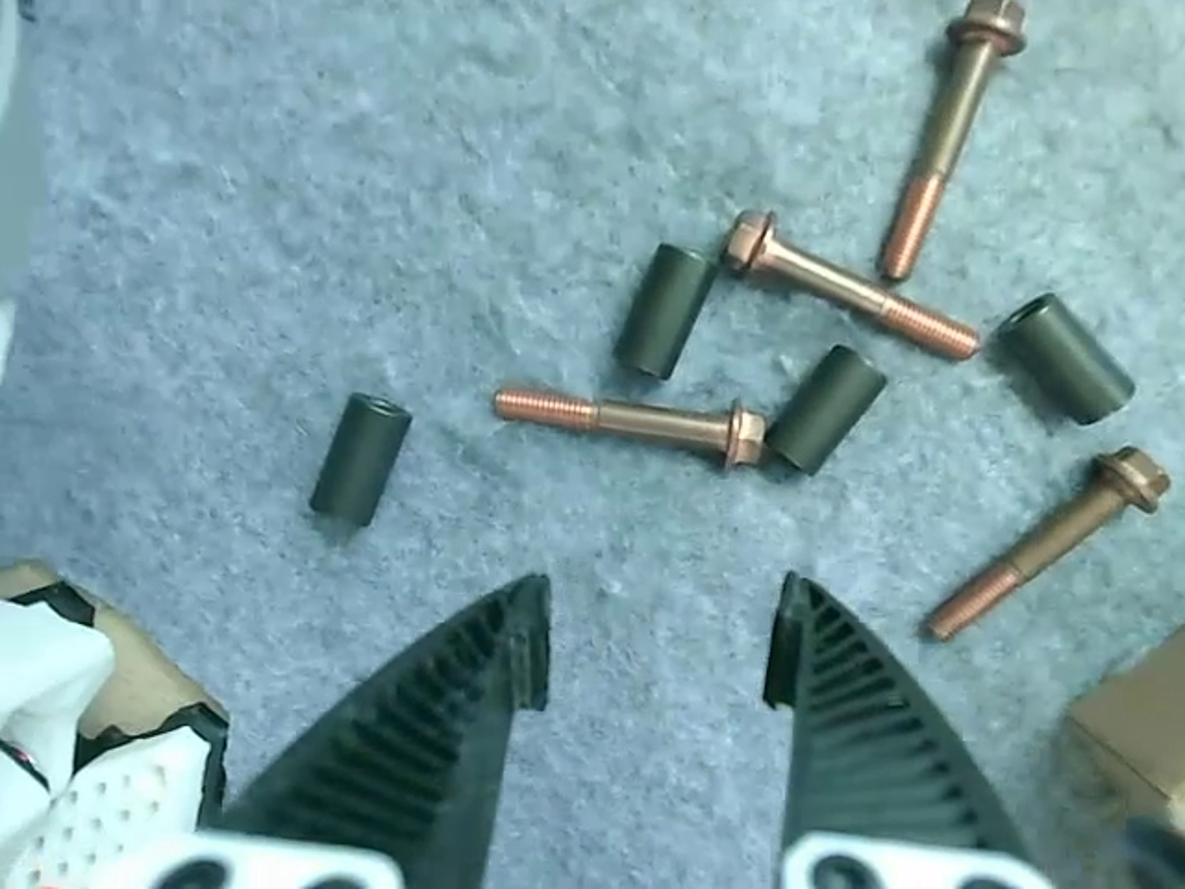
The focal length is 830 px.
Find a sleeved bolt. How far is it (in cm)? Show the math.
Location: (734, 434)
Edge pixels: (539, 423), (761, 436)
Apparent size = √((761 − 539)² + (436 − 423)²) = 222 px
True size ≈ 6.2 cm
Distance from the camera = focal length × true size / apparent size = 830 × 6.2 / 222 = 23.2 cm
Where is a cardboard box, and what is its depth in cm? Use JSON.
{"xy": [1130, 721], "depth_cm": 22.1}
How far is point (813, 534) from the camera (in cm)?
24.0
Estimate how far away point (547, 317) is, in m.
0.238
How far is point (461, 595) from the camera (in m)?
0.245
